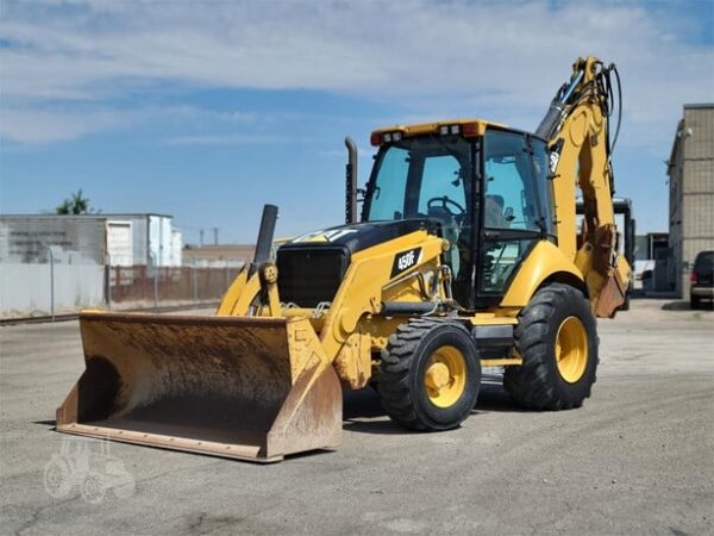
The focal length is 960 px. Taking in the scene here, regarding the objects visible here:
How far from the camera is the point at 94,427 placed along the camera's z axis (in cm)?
858

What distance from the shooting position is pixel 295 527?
5.60 m

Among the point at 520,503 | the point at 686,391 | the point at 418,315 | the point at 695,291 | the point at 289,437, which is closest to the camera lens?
the point at 520,503

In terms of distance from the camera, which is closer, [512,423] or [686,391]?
[512,423]

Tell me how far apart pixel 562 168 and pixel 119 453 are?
6.00 metres

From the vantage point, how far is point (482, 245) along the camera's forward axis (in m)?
9.48

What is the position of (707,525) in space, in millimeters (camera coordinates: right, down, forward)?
(2027, 1490, 5570)

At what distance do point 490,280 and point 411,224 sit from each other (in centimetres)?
108

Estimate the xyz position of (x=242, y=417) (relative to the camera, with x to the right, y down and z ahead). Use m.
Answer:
(-0.96, 1.24, 8.02)

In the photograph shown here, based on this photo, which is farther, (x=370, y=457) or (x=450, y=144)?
(x=450, y=144)

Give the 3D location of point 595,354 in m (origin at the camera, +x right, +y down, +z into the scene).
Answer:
(2.53, 0.92, 10.22)

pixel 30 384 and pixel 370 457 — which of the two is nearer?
pixel 370 457

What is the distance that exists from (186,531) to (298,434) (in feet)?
5.96

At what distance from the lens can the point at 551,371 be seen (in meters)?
9.48

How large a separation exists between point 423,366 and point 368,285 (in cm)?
86

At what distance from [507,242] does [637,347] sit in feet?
27.7

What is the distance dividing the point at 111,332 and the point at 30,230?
37.8 metres

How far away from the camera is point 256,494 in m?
6.32

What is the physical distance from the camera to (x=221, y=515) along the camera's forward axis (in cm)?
588

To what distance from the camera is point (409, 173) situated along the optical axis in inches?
395

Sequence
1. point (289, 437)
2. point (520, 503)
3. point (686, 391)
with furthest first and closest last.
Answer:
point (686, 391) > point (289, 437) > point (520, 503)

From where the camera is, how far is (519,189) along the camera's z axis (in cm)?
1004

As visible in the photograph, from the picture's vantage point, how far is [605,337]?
64.3 ft
